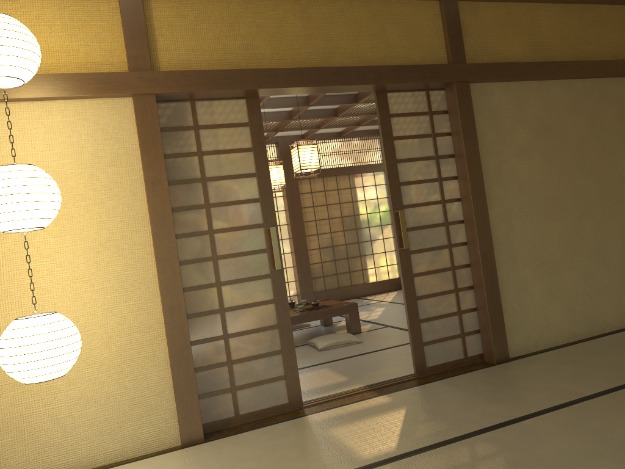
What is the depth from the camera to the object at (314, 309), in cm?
636.7
